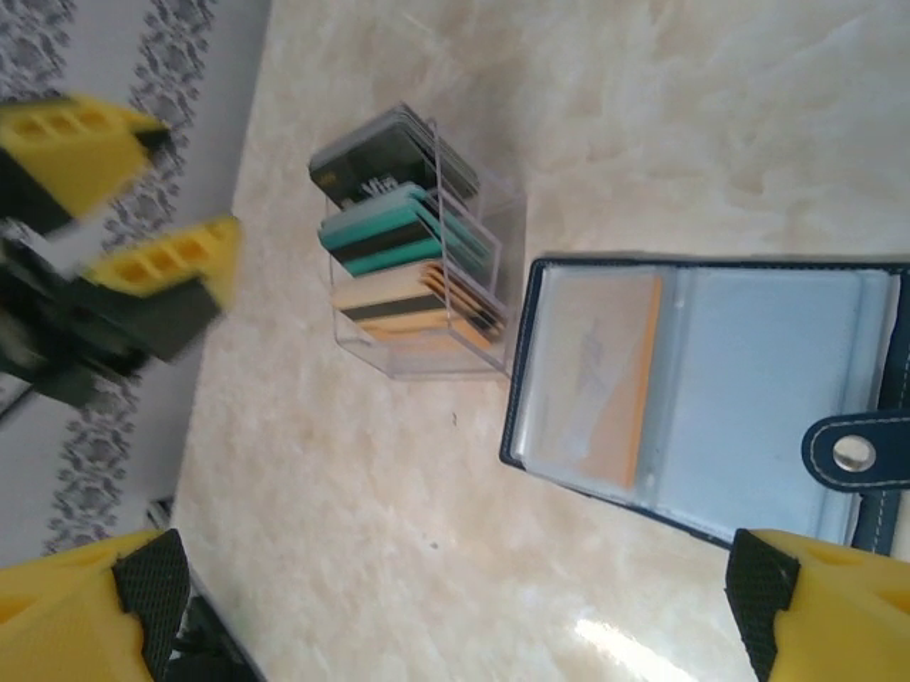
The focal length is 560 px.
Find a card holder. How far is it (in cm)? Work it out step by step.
Pixel: (740, 412)
Opposite edges: (674, 526), (717, 262)
Apparent size = √((717 − 674)² + (526 − 262)²) = 267 px
Physical size ≈ 10.1 cm
Depth = focal length × physical size ÷ apparent size = 560 × 10.1 ÷ 267 = 21.2 cm
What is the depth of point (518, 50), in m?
0.317
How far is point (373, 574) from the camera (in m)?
0.351
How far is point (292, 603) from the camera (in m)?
0.420
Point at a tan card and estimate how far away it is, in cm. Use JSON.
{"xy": [590, 377], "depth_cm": 24.1}
